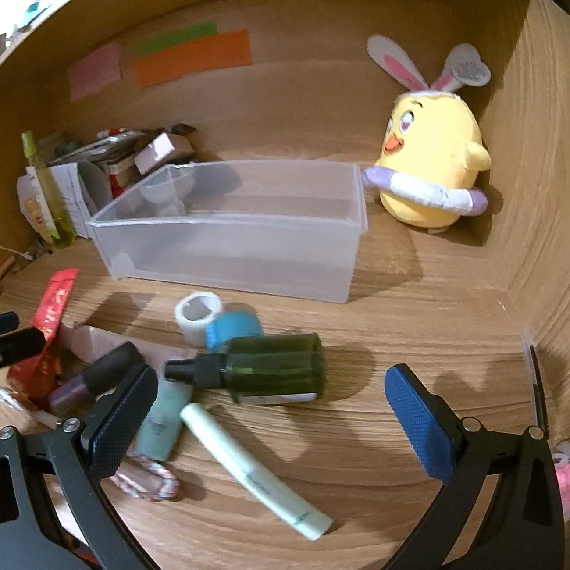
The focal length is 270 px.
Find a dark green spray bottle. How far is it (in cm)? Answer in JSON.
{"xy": [266, 368], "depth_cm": 13.9}
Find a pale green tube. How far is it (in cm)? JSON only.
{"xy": [253, 469], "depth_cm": 11.8}
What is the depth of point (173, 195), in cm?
35.5
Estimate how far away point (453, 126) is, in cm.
19.3
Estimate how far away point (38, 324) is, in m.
0.179
